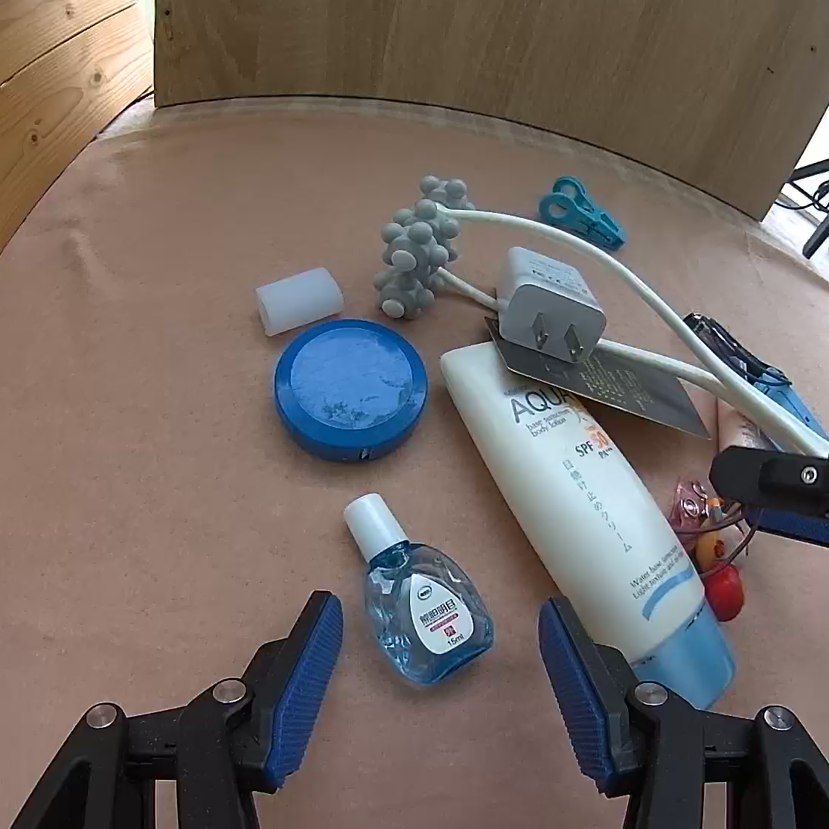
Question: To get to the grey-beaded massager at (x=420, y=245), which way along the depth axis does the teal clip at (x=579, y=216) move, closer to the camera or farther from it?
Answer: closer

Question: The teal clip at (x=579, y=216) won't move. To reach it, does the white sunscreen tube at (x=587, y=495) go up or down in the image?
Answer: up

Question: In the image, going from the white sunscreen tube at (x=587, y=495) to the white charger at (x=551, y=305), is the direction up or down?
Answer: up

